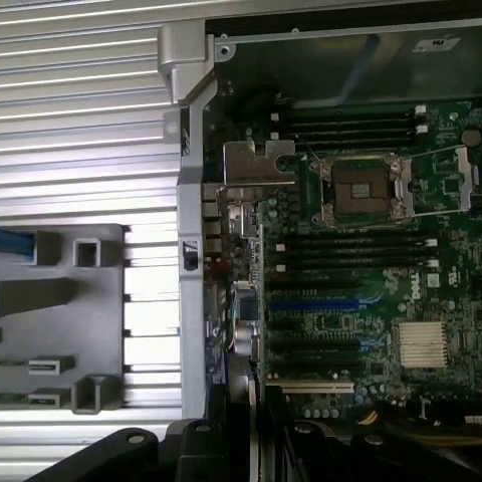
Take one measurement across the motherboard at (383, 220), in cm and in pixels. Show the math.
Actual size ≈ 30.7 cm
Edges: (378, 106), (393, 404)
Size in the image = √((393 − 378)² + (404 − 106)²) = 298 px
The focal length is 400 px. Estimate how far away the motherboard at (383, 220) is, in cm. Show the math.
Depth = focal length × actual size ÷ size in the image = 400 × 30.7 ÷ 298 = 41.2 cm
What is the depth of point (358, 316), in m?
0.41
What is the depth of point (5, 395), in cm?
43.4
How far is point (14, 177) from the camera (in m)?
0.47
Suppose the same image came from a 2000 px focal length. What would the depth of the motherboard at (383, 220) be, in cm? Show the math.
Depth = focal length × actual size ÷ size in the image = 2000 × 30.7 ÷ 298 = 206.0 cm
